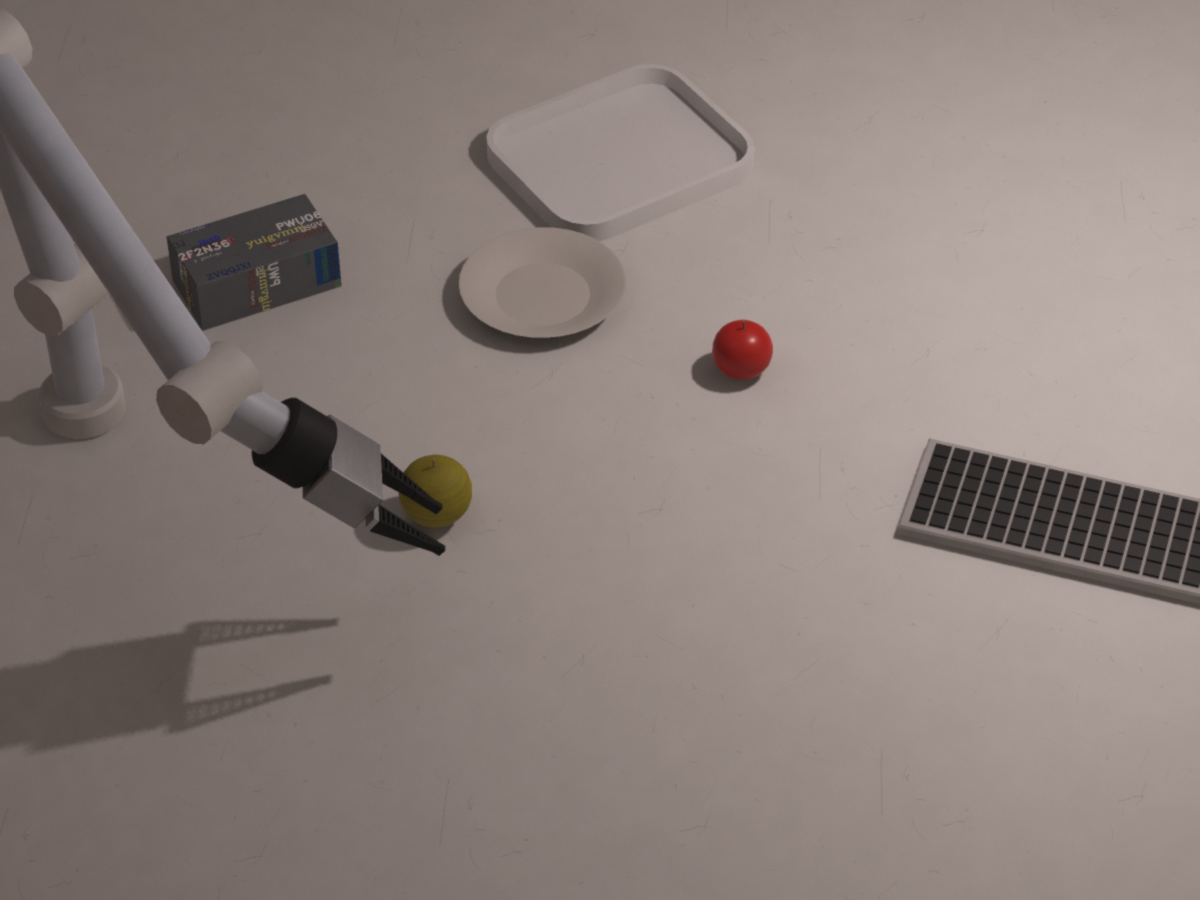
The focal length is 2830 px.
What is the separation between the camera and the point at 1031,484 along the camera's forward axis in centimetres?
278.8

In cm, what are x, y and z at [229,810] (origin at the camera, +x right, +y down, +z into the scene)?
(-33.0, 32.1, 252.1)

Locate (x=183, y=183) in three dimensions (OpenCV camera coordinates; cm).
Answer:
(-46.3, -29.6, 314.8)

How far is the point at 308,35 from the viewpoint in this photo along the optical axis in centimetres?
334.5

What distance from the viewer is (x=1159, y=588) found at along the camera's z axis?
8.850ft

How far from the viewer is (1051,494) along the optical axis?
2778 millimetres

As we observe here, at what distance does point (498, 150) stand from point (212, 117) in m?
0.343

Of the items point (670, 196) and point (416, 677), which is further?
point (670, 196)

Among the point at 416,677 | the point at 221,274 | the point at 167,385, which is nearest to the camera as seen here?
the point at 167,385

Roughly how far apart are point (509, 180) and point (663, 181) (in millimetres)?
171

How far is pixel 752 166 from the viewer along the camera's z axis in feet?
10.372

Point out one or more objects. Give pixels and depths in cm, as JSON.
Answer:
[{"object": "box", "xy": [254, 261], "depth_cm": 295.8}]

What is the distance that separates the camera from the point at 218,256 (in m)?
2.963

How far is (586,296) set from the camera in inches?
118.38

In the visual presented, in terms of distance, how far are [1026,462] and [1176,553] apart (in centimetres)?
18.2

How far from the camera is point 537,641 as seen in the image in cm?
266.4

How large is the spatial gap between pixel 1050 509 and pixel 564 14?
96.7cm

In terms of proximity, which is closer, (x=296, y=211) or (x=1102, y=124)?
(x=296, y=211)
